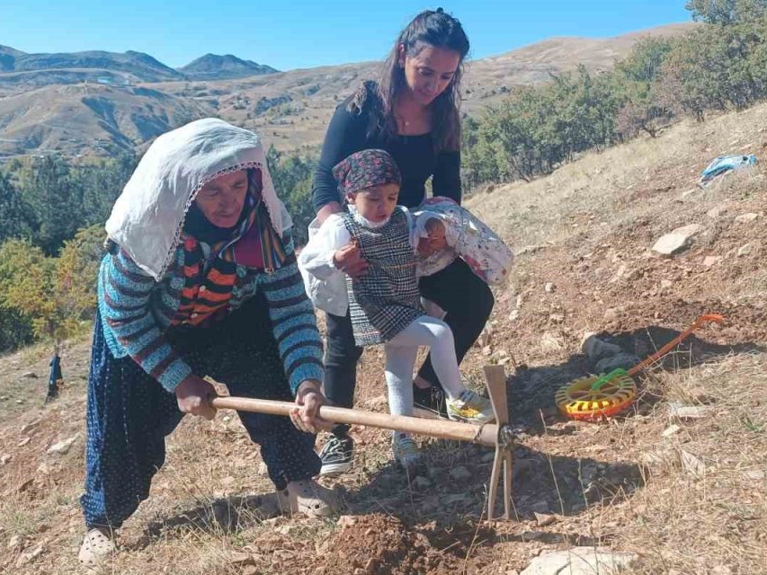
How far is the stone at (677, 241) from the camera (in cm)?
475.0
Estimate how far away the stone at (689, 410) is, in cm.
269.7
